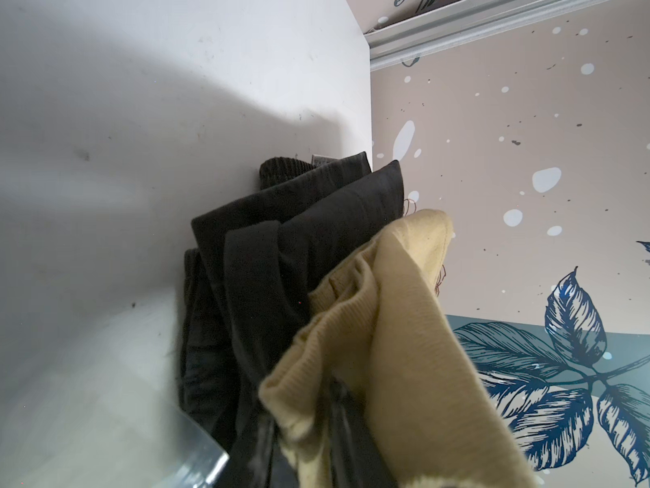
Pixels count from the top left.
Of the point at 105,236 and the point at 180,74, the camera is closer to the point at 105,236.
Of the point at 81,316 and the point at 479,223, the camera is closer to the point at 81,316.
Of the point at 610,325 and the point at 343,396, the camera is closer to the point at 343,396.
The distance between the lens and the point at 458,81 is 43.8 centimetres.
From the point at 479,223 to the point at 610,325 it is 20.0 centimetres.
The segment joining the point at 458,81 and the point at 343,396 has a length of 49.3 centimetres.
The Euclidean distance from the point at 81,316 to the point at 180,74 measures 10.1 centimetres.
